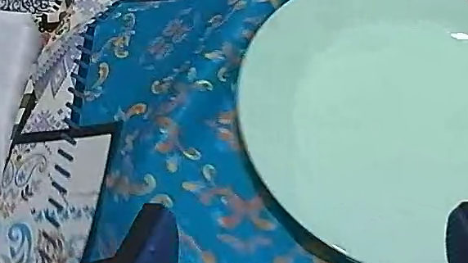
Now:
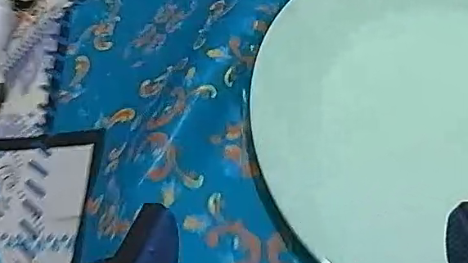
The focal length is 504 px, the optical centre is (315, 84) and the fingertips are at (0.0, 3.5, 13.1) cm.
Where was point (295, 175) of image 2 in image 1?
[275, 152]
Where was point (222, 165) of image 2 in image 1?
[215, 144]
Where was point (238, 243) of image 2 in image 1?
[226, 202]
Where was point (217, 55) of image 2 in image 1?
[212, 57]
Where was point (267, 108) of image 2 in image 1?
[253, 99]
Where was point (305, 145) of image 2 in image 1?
[284, 127]
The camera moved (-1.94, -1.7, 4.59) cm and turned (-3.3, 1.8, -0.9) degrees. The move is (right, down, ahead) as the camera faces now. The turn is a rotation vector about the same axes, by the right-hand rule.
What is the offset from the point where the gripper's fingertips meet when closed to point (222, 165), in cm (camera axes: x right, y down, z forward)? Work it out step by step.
In image 1: (215, 144)
Lens distortion: small
Corrected for the turn = (215, 144) rotated by (3.3, -1.8, 0.9) degrees = (198, 113)
Parallax in y = 113 - 165 = -52 px
Pixels from centre = 113 - 84 = 29 px
Depth = (focal length * move down - pixels from centre * move ahead) / parallax = (504 * (-1.7) - 29 * 4.59) / (-52) = (-856.8 - 133.11) / (-52) = -989.91 / (-52) = 19.0 cm
Right of the camera = (x - centre x) * depth / focal length = (222 - 315) * 19.0 / 504 = -3.5 cm
Down from the camera = (y - centre y) * depth / focal length = (165 - 84) * 19.0 / 504 = 3.1 cm
From the fingertips = (right, down, depth) - fingertips = (-3.5, 3.1, 19.0) - (0.0, 3.5, 13.1) = (-3.5, -0.4, 5.9) cm
Is that point where the fingertips would close? no
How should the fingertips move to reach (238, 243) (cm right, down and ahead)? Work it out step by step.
In image 1: (226, 202)
Lens distortion: small
Corrected for the turn = (226, 202) rotated by (3.3, -1.8, 0.9) degrees = (209, 171)
Parallax in y = 171 - 243 = -72 px
Pixels from centre = 171 - 84 = 87 px
Depth = (focal length * move down - pixels from centre * move ahead) / parallax = (504 * (-1.7) - 87 * 4.59) / (-72) = (-856.8 - 399.33) / (-72) = -1256.13 / (-72) = 17.4 cm
Right of the camera: about -2.8 cm
Down from the camera: about 5.8 cm
From the fingertips = (right, down, depth) - fingertips = (-2.8, 5.8, 17.4) - (0.0, 3.5, 13.1) = (-2.8, 2.3, 4.3) cm
Is that point where the fingertips would close? no
